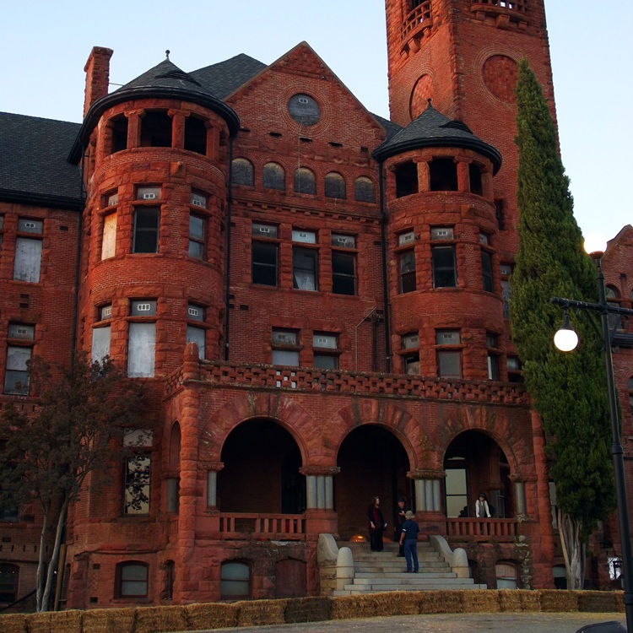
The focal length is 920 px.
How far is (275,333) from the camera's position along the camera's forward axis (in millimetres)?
33906

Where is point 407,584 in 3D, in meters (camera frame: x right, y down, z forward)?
(2.47, 7.30, 25.09)

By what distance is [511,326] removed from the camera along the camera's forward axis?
103 ft

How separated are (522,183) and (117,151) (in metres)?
14.7

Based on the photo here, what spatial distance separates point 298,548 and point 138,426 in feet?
21.7

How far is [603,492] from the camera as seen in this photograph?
28.9 meters

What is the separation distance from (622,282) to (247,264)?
1863 cm

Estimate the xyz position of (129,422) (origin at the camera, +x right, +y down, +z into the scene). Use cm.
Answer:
(-574, 325, 2830)

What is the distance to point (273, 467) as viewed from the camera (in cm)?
3209

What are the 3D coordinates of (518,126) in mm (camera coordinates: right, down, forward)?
(7390, -6958, 33688)

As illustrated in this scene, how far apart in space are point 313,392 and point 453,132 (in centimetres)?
1403

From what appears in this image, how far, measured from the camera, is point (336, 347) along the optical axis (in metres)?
34.7

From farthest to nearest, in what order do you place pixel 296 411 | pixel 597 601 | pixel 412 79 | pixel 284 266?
pixel 412 79 > pixel 284 266 > pixel 296 411 > pixel 597 601

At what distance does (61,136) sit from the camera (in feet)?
129

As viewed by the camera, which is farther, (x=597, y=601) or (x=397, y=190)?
(x=397, y=190)

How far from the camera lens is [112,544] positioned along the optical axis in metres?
28.2

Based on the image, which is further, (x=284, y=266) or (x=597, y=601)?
(x=284, y=266)

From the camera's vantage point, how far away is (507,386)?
3056 centimetres

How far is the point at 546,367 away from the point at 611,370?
14259 mm

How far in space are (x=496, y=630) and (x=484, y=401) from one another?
462 inches

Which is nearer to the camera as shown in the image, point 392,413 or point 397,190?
point 392,413

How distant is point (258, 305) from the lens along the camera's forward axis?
33656 mm

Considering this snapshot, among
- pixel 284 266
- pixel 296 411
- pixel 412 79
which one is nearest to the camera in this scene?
pixel 296 411
